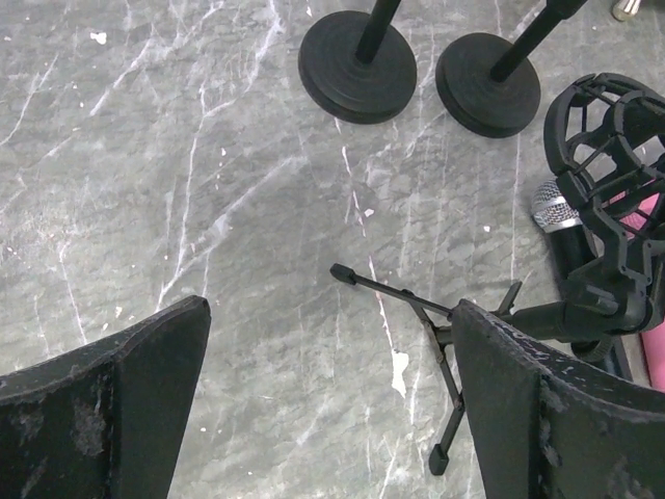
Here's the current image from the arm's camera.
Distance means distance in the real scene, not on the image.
Point (71, 274) and point (1, 133) sit about 0.12 metres from each other.
The image puts point (49, 72) at a depth of 0.35 metres.
Relative to the camera, point (240, 21) sits at a depth of 0.40 metres.
